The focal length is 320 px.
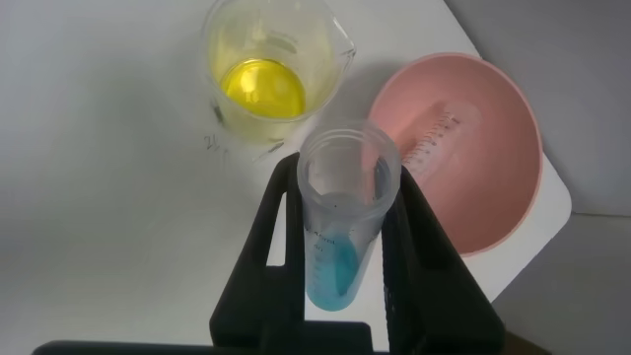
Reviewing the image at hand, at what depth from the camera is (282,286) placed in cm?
7.6

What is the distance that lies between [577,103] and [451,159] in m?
0.13

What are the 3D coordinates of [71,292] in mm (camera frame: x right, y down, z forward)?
(-182, 84, 238)

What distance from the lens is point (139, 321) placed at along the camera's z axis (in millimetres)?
248

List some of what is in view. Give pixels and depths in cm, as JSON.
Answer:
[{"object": "bowl", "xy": [483, 187], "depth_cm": 28.3}]

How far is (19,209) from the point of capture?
232mm

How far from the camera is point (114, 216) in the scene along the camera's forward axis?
0.25 m

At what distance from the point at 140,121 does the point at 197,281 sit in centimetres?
13.6

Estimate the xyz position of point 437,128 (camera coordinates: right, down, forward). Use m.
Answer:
(0.106, -0.045, 0.272)

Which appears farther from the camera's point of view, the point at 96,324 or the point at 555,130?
the point at 555,130

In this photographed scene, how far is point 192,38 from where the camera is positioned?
0.863 ft

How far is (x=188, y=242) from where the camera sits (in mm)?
258

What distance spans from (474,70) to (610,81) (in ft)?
0.36

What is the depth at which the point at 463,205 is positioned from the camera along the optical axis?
0.28 metres

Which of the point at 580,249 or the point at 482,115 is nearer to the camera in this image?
the point at 482,115

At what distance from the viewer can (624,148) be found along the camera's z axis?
10.83 inches

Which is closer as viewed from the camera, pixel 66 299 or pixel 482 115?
pixel 66 299

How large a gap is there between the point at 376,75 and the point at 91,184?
257 millimetres
